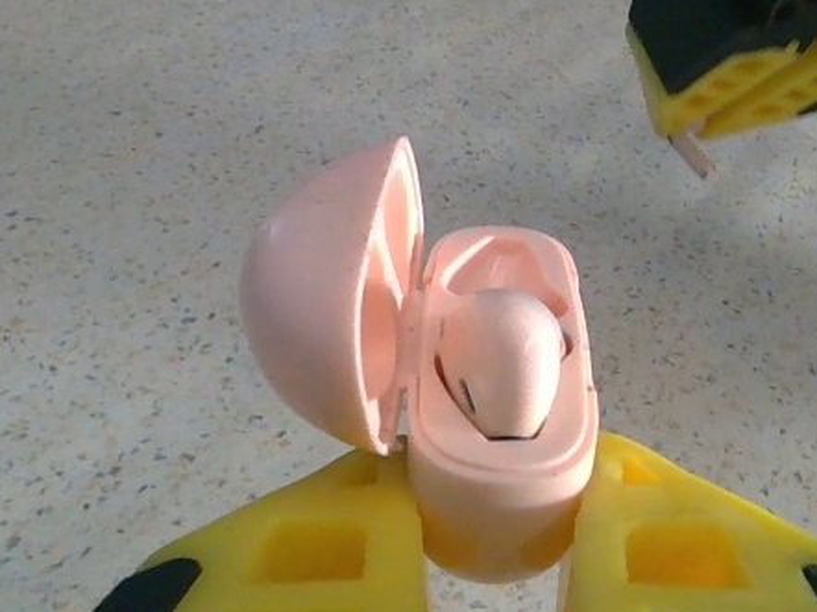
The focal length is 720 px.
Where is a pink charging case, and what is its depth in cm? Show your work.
Location: (498, 416)
Edges: (299, 188), (580, 493)
Size in pixels = sqrt((580 - 299)**2 + (493 - 188)**2) = 415 px
Actual size ~ 4.4 cm
Distance from the camera = focal length * actual size / size in pixels = 720 * 4.4 / 415 = 7.6 cm
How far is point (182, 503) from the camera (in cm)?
20.5
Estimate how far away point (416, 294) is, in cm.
8.8
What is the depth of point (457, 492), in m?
0.069
